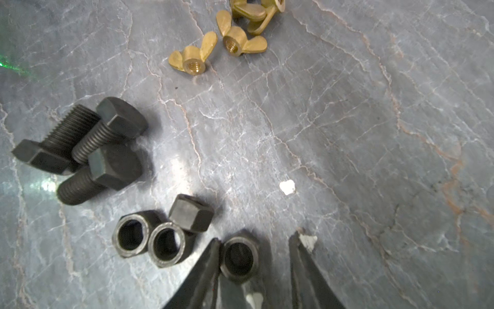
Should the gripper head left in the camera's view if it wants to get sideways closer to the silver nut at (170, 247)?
yes
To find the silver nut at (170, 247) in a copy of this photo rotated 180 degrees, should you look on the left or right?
right
